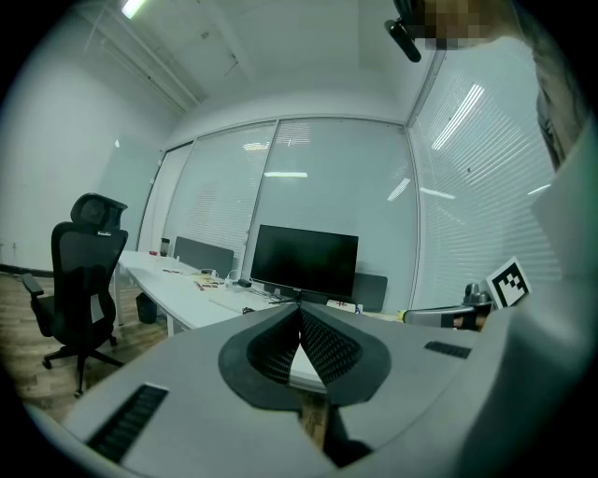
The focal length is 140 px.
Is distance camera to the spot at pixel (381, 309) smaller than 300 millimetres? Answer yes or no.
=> no
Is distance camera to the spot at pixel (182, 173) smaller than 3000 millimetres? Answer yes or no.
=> yes
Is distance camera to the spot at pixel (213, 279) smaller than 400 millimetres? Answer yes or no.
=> no
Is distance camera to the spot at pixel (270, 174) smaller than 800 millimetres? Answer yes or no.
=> no
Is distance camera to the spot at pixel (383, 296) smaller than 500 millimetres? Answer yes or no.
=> no
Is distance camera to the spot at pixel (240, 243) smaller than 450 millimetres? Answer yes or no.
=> no
